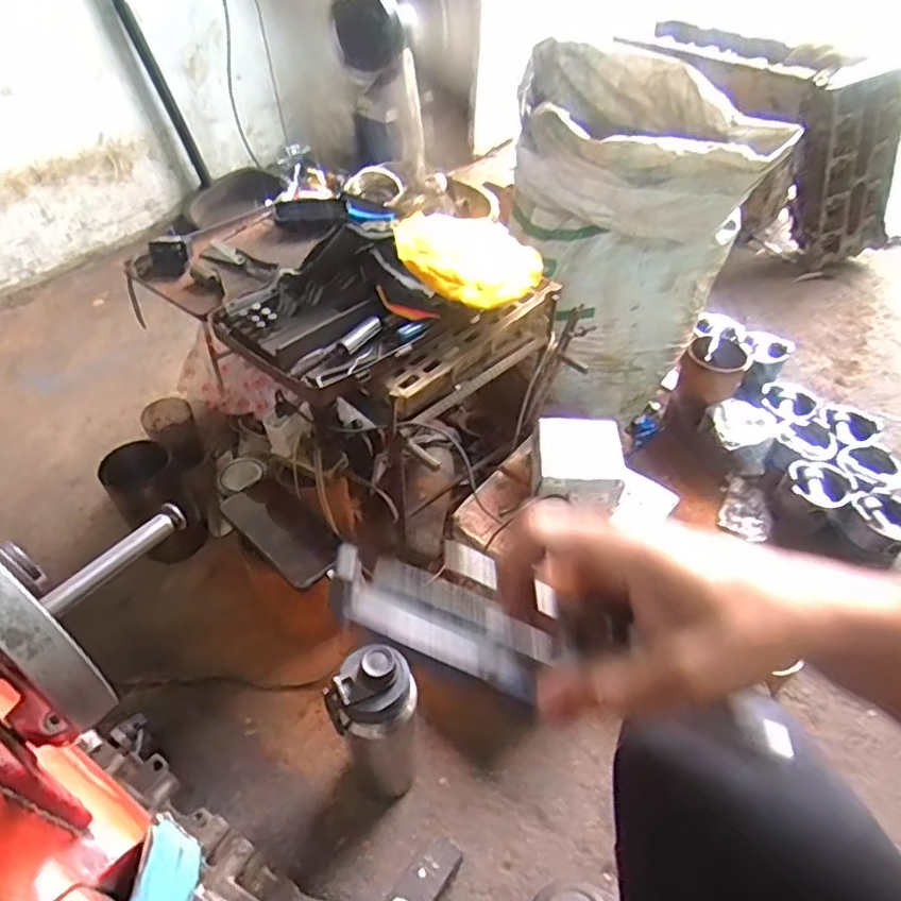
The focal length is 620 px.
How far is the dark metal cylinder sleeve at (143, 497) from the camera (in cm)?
91.7
